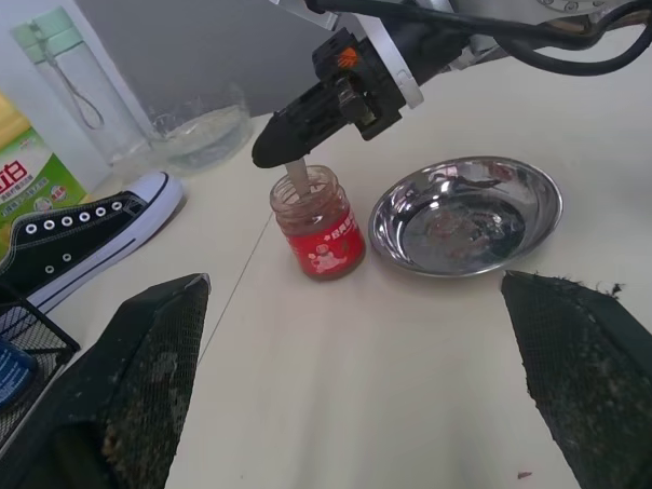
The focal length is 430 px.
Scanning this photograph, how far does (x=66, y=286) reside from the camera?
0.45 meters

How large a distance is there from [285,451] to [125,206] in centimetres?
34.5

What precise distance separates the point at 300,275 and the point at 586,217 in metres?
0.22

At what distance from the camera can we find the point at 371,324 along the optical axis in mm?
303

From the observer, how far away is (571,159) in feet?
1.17

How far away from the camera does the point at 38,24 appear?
482 millimetres

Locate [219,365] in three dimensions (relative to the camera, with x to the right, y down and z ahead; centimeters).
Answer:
(-8.0, 9.1, 31.6)

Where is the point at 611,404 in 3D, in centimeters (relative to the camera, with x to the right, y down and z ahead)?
(4.4, 2.5, 6.5)

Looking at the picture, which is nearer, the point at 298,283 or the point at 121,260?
the point at 298,283

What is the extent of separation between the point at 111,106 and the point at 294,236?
0.39 meters

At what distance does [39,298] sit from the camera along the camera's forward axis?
433 mm

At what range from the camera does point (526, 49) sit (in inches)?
8.58

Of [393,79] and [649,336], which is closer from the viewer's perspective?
[649,336]

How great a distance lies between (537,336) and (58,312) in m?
0.48

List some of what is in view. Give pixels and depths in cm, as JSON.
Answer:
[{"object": "spoon", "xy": [297, 180], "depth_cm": 31.2}]

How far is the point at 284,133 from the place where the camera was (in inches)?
10.49

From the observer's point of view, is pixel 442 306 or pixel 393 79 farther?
pixel 442 306

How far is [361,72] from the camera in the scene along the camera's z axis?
235mm
